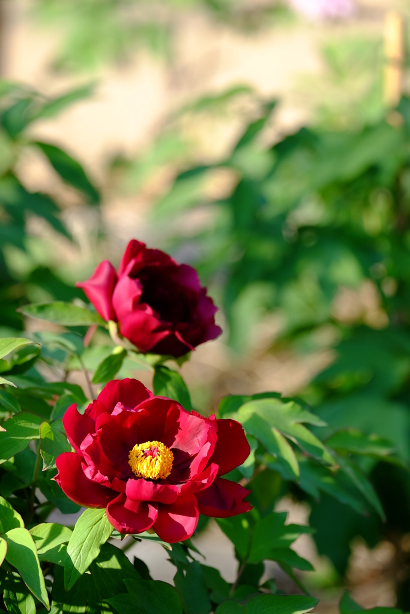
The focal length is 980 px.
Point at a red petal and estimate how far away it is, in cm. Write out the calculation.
Position in the image: (188, 442)
Opposite edges: (186, 411), (189, 478)
Apparent size = √((189 - 186)² + (478 - 411)²) = 67 px
Actual size ≈ 5.0 cm
Depth = focal length × actual size / apparent size = 980 × 5.0 / 67 = 73.1 cm
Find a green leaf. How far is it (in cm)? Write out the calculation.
Position in the image: (283, 423)
Opposite edges: (241, 407), (333, 459)
Apparent size = √((333 - 241)² + (459 - 407)²) = 106 px
Actual size ≈ 8.9 cm
Depth = focal length × actual size / apparent size = 980 × 8.9 / 106 = 82.3 cm
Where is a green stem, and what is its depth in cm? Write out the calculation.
Position in the image: (33, 485)
Opposite edges: (28, 523), (39, 442)
Apparent size = √((39 - 28)² + (523 - 442)²) = 82 px
Actual size ≈ 6.5 cm
Depth = focal length × actual size / apparent size = 980 × 6.5 / 82 = 77.7 cm
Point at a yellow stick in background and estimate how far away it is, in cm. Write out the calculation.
Position in the image: (393, 57)
Opposite edges: (392, 106), (393, 10)
Apparent size = √((393 - 392)² + (106 - 10)²) = 96 px
Actual size ≈ 18.0 cm
Depth = focal length × actual size / apparent size = 980 × 18.0 / 96 = 183.8 cm
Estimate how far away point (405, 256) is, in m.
1.567
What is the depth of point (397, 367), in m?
1.515
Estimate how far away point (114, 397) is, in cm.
72.6
